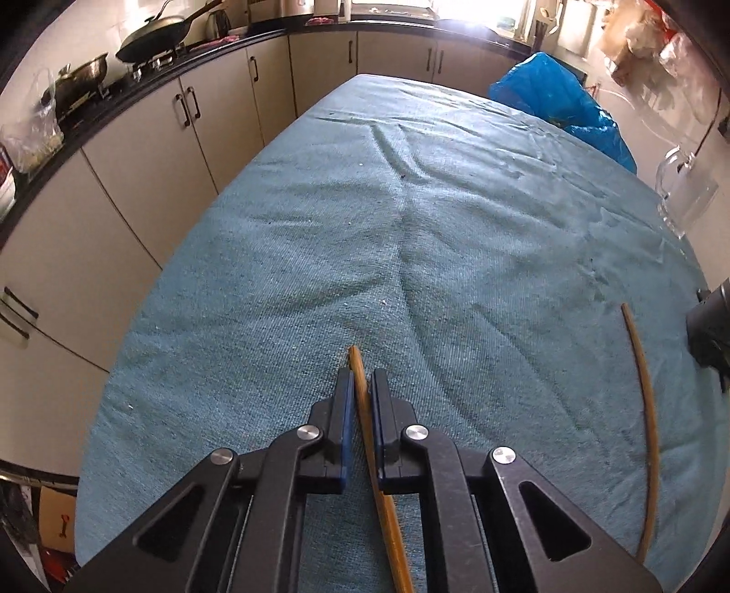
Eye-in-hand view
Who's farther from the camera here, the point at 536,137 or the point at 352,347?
the point at 536,137

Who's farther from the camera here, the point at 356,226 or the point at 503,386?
the point at 356,226

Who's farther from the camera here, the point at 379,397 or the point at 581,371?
the point at 581,371

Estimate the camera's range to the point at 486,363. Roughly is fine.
roughly 13 cm

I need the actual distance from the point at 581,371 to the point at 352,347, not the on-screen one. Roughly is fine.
roughly 14 cm

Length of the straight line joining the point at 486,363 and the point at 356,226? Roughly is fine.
roughly 11 cm

